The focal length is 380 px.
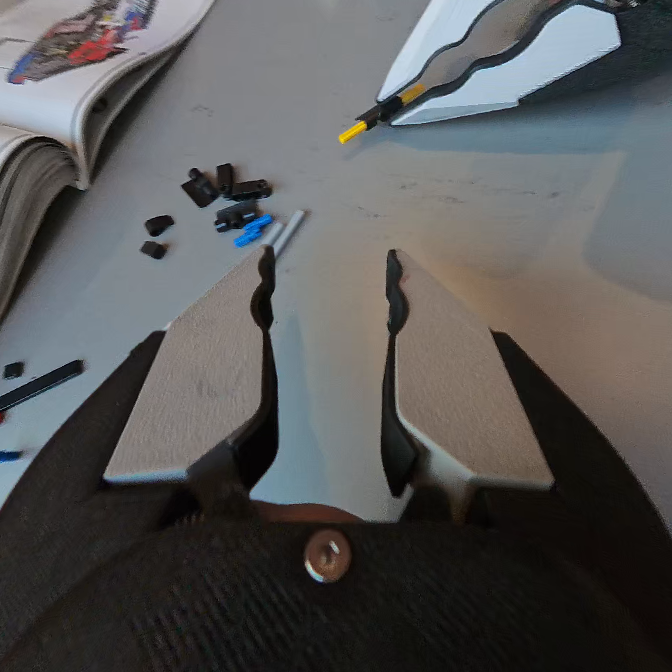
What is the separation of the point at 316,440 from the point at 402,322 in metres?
0.096

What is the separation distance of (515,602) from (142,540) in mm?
50

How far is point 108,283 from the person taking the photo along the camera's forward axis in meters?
0.218

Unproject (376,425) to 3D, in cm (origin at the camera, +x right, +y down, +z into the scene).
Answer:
(1.7, 3.7, 17.3)

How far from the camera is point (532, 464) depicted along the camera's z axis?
0.224 feet

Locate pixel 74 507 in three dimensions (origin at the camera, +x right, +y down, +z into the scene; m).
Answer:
(-0.040, 0.025, 0.062)

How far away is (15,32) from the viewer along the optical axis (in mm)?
273

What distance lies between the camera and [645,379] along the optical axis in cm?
15.8

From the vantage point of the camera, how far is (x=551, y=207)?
18.2cm

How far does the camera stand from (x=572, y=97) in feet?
0.633

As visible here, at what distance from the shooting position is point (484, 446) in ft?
0.232

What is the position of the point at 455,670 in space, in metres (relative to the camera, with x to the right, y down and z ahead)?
(0.013, 0.035, 0.046)

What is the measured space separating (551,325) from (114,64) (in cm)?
30.4

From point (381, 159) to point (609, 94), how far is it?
4.89 inches

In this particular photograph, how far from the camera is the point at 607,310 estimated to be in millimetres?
166

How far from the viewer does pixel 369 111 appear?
0.662 ft
